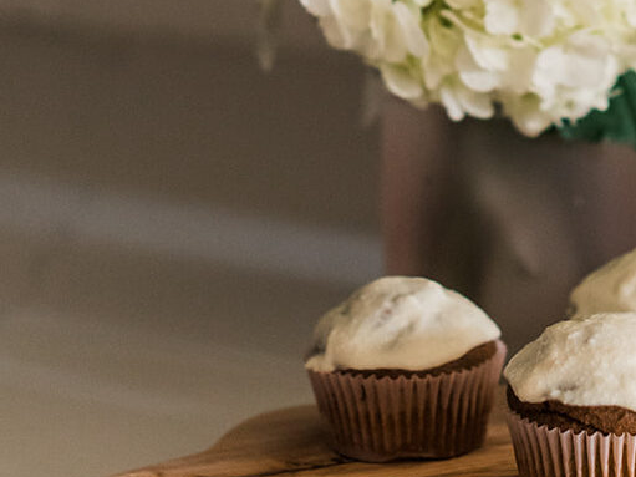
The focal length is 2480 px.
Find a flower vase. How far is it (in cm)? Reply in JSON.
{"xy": [500, 212], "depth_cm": 97.8}
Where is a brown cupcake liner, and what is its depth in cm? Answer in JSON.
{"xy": [607, 468], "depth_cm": 80.5}
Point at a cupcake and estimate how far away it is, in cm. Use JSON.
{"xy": [609, 417], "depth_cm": 80.6}
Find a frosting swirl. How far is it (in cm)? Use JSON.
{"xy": [617, 368], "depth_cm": 80.9}
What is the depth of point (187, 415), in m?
0.967
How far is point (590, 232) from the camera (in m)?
0.990
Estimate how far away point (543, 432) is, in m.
0.807
